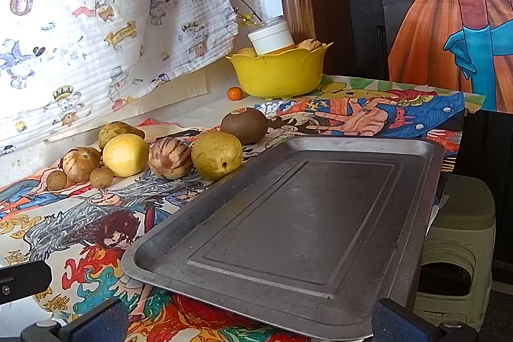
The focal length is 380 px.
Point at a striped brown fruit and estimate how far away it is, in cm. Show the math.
Location: (170, 157)
Endpoints: (167, 137), (173, 179)
Size in pixels = √((173 - 167)² + (179 - 137)²) = 42 px
Physical size ≈ 4.9 cm
Depth = focal length · physical size / size in pixels = 380 · 4.9 / 42 = 44.3 cm
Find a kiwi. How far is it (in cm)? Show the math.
Location: (244, 125)
Endpoints: (228, 113), (264, 136)
Size in pixels = √((264 - 228)² + (136 - 113)²) = 43 px
Physical size ≈ 5.7 cm
Depth = focal length · physical size / size in pixels = 380 · 5.7 / 43 = 50.4 cm
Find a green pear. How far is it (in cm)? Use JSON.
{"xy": [216, 155], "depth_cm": 38.8}
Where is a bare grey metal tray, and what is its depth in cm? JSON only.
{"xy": [296, 227], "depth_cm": 30.7}
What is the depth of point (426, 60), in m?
0.869
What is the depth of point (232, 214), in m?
0.344
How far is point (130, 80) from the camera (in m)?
0.600
